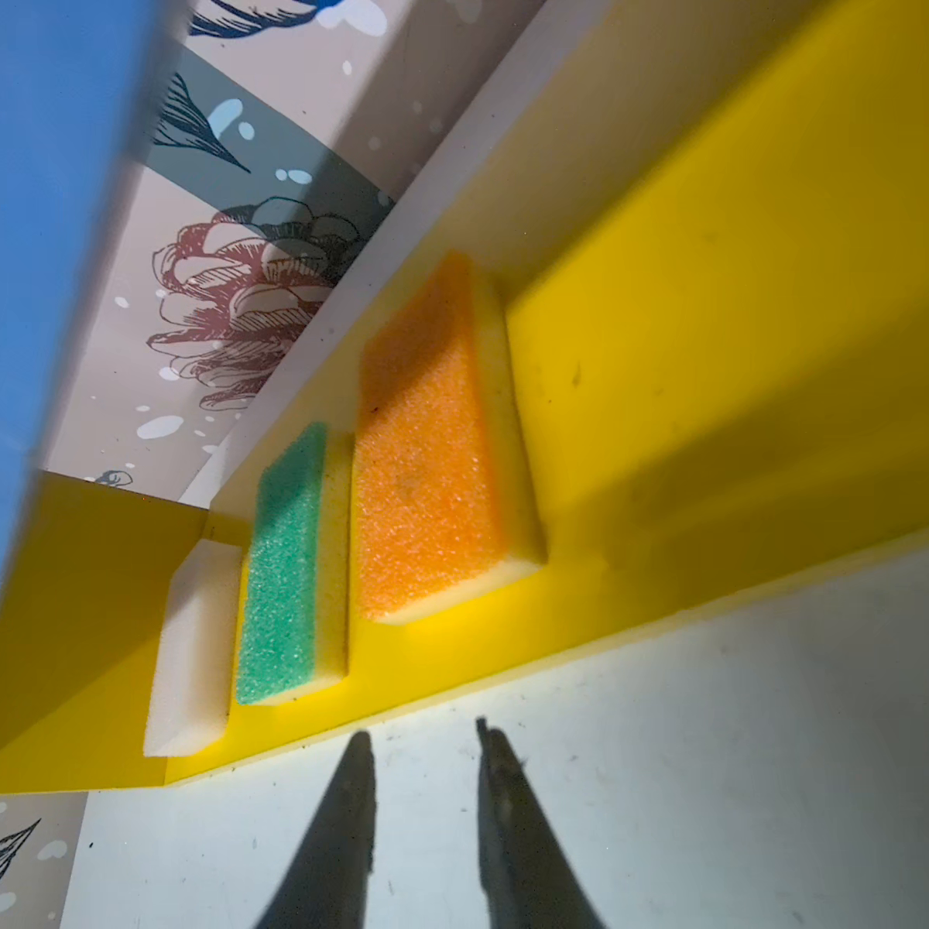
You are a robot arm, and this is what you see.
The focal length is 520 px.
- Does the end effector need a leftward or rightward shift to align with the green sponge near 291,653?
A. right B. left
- B
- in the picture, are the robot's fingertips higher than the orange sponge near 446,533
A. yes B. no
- B
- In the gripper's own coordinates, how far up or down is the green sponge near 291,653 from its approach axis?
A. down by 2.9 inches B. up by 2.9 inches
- A
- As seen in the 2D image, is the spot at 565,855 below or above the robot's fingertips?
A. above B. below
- B
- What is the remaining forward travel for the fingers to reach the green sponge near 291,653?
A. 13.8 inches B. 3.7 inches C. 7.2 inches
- B
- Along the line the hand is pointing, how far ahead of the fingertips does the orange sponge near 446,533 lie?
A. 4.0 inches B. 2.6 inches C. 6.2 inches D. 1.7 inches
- B
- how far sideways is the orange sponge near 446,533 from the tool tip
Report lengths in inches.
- Right by 0.3 inches.
